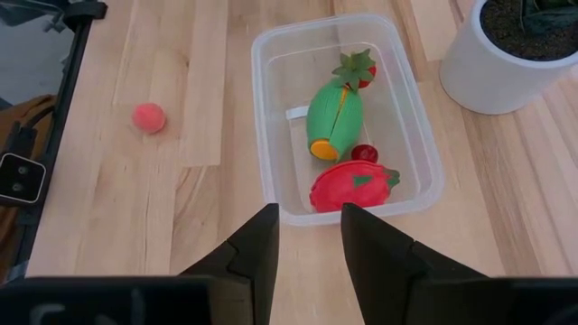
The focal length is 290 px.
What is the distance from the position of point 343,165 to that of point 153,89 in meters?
0.25

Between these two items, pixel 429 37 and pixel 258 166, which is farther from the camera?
pixel 429 37

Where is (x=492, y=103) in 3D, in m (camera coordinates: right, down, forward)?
(0.197, -0.059, 0.280)

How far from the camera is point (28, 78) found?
1410 millimetres

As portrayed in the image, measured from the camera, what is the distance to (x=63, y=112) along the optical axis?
34.8 cm

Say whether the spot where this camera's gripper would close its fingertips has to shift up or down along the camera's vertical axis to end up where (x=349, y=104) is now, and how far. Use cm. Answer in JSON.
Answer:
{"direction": "up", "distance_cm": 7.3}

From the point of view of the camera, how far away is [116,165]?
1.039 ft

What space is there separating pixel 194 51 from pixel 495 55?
1.036 feet

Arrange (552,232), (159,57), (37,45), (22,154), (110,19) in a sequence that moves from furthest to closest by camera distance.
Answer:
(37,45)
(110,19)
(159,57)
(22,154)
(552,232)

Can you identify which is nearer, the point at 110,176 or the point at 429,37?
the point at 110,176

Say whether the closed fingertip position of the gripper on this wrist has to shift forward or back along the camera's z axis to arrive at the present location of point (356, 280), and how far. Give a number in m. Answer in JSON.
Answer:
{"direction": "back", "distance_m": 0.018}

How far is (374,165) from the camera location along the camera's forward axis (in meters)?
0.24

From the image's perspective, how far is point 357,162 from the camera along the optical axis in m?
0.24

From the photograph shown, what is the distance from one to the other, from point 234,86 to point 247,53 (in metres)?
0.05

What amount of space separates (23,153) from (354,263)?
14.33 inches

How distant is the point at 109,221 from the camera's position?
0.29 m

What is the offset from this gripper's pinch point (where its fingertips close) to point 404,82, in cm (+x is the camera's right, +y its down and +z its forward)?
(7.8, -8.2, 11.5)

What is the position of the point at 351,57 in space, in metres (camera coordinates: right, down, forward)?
(0.057, -0.097, 0.265)

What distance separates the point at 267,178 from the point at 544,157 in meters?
0.27

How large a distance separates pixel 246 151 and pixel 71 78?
0.26 m

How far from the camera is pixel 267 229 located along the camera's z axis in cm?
8.0

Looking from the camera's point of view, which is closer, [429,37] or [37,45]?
[429,37]

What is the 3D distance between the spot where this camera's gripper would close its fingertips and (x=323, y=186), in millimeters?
139

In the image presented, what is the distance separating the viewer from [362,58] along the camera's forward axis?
26.2 cm

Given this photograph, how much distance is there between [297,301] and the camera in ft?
0.83

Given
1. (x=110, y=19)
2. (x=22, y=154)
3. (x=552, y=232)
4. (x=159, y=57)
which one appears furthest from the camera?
(x=110, y=19)

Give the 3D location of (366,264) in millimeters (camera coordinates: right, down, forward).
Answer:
(22, 28, 83)
